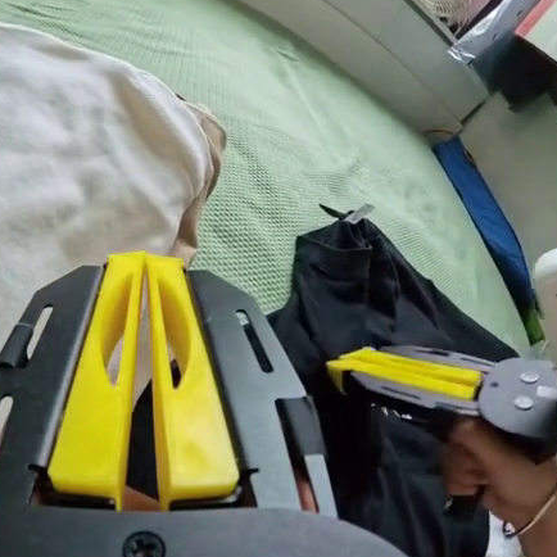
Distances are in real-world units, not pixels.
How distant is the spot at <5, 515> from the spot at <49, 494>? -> approximately 1.4 cm
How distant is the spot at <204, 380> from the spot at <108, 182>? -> approximately 16.2 cm
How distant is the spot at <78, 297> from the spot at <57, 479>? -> approximately 5.1 cm
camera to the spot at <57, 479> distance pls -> approximately 5.2 cm
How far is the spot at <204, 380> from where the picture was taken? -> approximately 8.0 cm
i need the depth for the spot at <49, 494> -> approximately 5.2 cm
